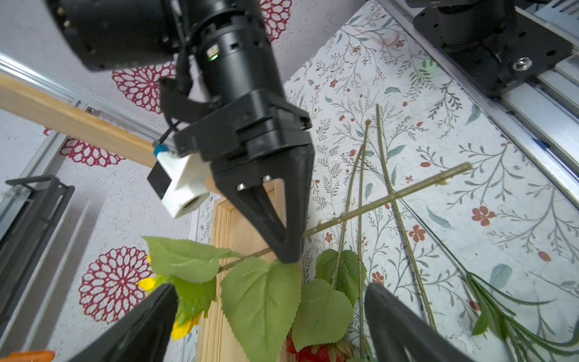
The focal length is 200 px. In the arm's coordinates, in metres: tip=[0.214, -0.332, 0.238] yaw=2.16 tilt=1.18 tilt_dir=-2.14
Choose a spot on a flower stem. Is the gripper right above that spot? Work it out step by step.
Flower stem: pixel (383, 160)
Going straight down, the gripper lands at: (412, 303)
Gap right in the picture ≈ 0.017 m, after correcting for the viewing angle (in raw pixels, the point is left of the landing spot)
Gap up in the picture ≈ 0.179 m
Picture right, in the arm's axes = (cos(yaw), sin(yaw)) = (cos(2.16), sin(2.16)) = (-0.556, 0.831)
Picture up, in the arm's axes = (-sin(yaw), cos(yaw)) = (-0.831, -0.556)
Move = gap right * picture right + gap up * picture up = 0.017 * (-0.556, 0.831) + 0.179 * (-0.831, -0.556) = (-0.158, -0.085) m
Target = tip + move = (0.214, -0.332) + (-0.158, -0.085) = (0.056, -0.417) m
Length of the move = sqrt((-0.158)^2 + (-0.085)^2) = 0.179 m
Lined up (within 0.02 m)? 0.179 >= 0.02, so no
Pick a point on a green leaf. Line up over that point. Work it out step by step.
Green leaf: pixel (260, 296)
Going straight down, the gripper lands at: (412, 303)
Gap right in the picture ≈ -0.056 m
Gap up in the picture ≈ 0.003 m
Picture right, in the arm's axes = (cos(yaw), sin(yaw)) = (cos(2.16), sin(2.16)) = (-0.556, 0.831)
Picture up, in the arm's axes = (-sin(yaw), cos(yaw)) = (-0.831, -0.556)
Move = gap right * picture right + gap up * picture up = -0.056 * (-0.556, 0.831) + 0.003 * (-0.831, -0.556) = (0.029, -0.048) m
Target = tip + move = (0.214, -0.332) + (0.029, -0.048) = (0.243, -0.380) m
Length of the move = sqrt(0.029^2 + (-0.048)^2) = 0.056 m
Already lined up (within 0.02 m)? 0.056 >= 0.02, so no
